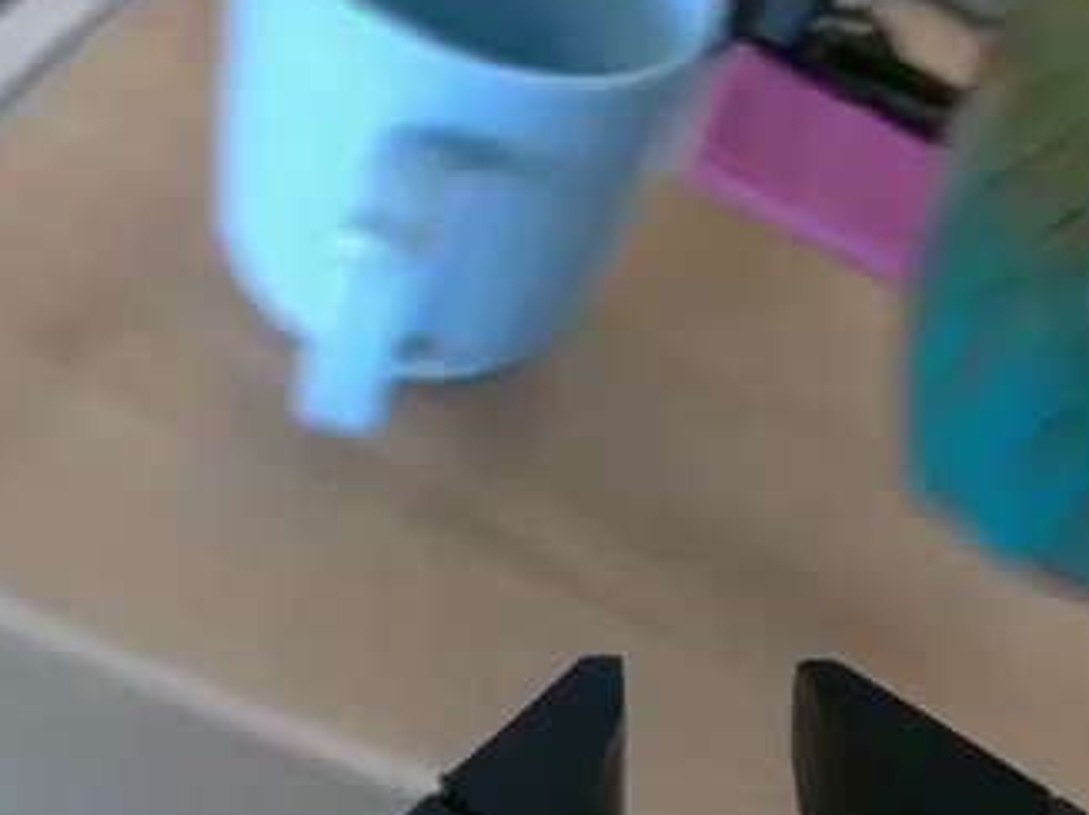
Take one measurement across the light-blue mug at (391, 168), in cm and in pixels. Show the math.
True span ≈ 8.7 cm
Edge pixels: (215, 168), (643, 168)
Span in the image = 643 - 215 = 428 px
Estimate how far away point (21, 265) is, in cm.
22.6
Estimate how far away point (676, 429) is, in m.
0.269
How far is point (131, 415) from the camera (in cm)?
21.7
